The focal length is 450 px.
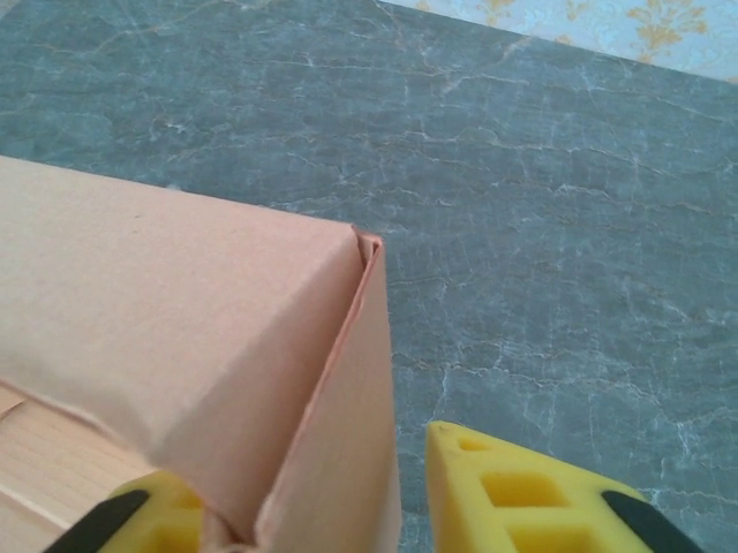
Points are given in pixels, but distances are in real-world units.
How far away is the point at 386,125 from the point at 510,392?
242 mm

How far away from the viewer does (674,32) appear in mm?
368

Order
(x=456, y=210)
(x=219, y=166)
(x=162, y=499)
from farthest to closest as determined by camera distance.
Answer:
(x=219, y=166), (x=456, y=210), (x=162, y=499)

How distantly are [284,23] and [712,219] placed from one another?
0.424 metres

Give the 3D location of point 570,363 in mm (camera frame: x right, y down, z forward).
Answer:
(130, 60, 298)

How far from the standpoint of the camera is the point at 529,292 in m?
0.320

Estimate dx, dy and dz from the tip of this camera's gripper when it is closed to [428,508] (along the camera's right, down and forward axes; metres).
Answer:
(0.033, 0.108, 0.178)

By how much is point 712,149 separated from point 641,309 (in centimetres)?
15.5

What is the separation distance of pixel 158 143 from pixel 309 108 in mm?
142

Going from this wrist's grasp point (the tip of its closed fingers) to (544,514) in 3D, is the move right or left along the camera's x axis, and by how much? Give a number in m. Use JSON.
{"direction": "right", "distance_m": 0.022}

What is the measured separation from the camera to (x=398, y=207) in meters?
0.358

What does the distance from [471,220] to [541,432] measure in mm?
158

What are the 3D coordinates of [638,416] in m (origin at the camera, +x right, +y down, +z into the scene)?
(0.166, 0.090, 0.281)

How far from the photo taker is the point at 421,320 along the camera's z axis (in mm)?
319

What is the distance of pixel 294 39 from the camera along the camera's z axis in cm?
44.8

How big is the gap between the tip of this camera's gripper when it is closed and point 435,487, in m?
0.015

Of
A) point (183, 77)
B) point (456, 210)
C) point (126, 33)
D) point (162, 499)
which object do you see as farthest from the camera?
point (126, 33)

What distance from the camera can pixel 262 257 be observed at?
0.077 metres

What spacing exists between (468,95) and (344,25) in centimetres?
15.4

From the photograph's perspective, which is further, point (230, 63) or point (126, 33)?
point (126, 33)

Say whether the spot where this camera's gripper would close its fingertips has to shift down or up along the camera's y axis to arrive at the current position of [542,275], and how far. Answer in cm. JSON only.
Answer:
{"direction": "up", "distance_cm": 3.3}

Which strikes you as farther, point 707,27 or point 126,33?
point 126,33

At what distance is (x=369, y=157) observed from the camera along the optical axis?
380mm

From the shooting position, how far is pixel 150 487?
0.065 m

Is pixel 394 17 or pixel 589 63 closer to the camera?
pixel 589 63

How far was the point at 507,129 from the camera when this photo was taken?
1.242 feet

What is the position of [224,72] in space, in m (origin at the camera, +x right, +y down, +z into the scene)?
(-0.146, -0.197, 0.439)
